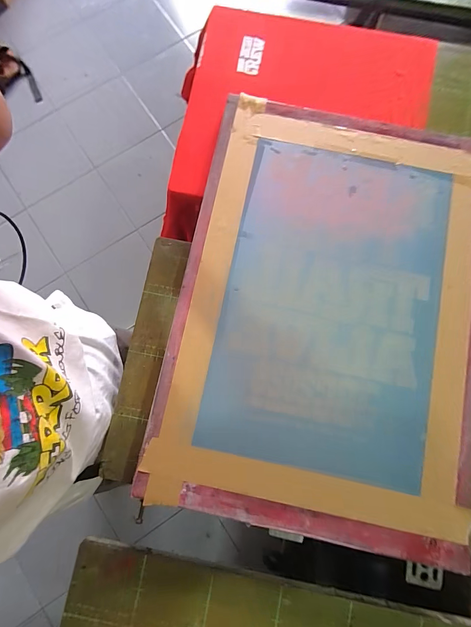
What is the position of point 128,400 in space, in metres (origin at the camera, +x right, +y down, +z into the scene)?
(-0.171, 0.141, 0.465)

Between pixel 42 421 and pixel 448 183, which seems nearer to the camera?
pixel 42 421

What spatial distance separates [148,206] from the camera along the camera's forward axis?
5.082 feet

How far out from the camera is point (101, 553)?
414 millimetres

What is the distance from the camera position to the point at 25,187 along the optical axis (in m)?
1.519

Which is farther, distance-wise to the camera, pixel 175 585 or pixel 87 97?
pixel 87 97

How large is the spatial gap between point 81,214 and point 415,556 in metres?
1.755

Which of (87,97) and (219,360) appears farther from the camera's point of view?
(87,97)

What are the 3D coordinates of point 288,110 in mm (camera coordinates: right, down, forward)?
(89, -345, 553)

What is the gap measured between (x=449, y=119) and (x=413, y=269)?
336 mm

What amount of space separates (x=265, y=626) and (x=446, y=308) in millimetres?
538

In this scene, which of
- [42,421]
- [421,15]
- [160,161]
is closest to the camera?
[42,421]

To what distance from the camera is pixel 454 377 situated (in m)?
0.460

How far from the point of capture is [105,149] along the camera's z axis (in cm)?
160.9

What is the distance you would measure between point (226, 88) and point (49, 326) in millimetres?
546

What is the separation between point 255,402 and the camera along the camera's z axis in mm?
439

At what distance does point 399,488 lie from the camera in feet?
1.393

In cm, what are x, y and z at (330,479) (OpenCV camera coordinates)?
(13.6, 24.3, 43.3)

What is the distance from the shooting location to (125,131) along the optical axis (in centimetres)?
161.8

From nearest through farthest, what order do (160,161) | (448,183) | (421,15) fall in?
(448,183), (421,15), (160,161)

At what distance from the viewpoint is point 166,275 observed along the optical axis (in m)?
0.512

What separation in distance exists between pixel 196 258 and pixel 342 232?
241 millimetres

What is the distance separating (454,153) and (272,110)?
0.316 metres
